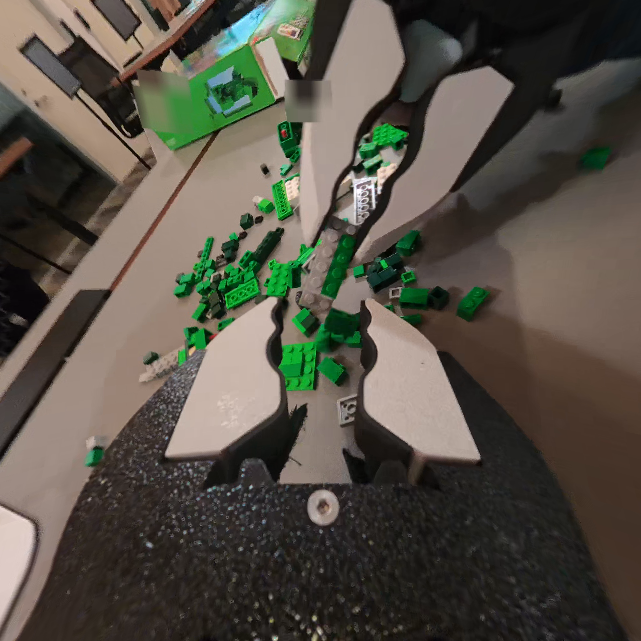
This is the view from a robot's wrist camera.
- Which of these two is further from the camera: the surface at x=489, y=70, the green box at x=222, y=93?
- The green box at x=222, y=93.
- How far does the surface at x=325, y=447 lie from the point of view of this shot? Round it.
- 15 centimetres.
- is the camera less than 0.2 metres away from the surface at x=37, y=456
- Nope.
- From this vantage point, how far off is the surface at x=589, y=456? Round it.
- 10 centimetres.
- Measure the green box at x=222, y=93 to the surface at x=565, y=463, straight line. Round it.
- 59 centimetres.
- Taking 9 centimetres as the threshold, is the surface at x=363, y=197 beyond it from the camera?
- Yep.
